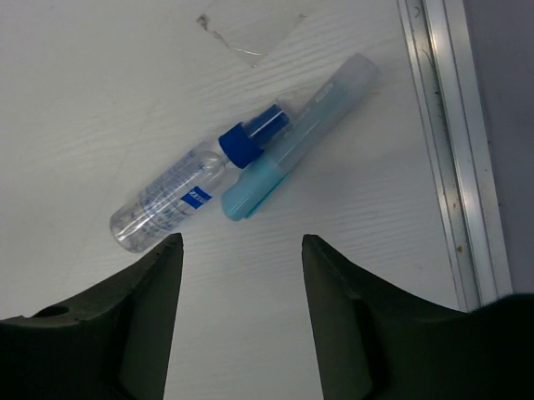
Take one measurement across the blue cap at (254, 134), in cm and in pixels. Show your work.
Real size ≈ 3.9 cm
Edge pixels: (227, 155), (284, 113)
Size in the image = sqrt((284 - 227)^2 + (155 - 113)^2) = 71 px
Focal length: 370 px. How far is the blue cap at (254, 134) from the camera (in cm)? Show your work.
Distance from the camera = focal length * real size / size in the image = 370 * 3.9 / 71 = 20.3 cm
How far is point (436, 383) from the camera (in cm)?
5.2
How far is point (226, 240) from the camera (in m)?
0.24
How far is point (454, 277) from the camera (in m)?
0.22
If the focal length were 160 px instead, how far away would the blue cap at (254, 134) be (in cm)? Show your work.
Distance from the camera = focal length * real size / size in the image = 160 * 3.9 / 71 = 8.8 cm
